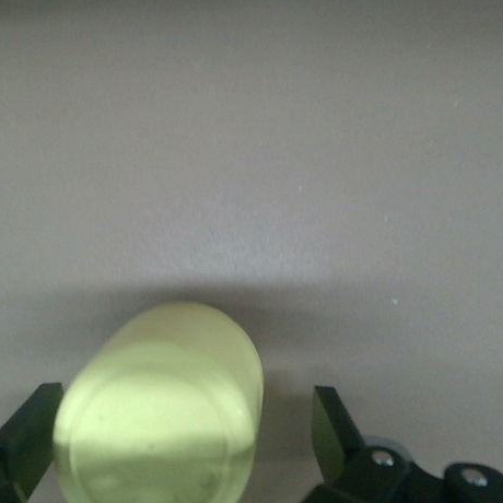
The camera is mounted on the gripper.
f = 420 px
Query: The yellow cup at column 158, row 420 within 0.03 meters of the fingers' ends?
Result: No
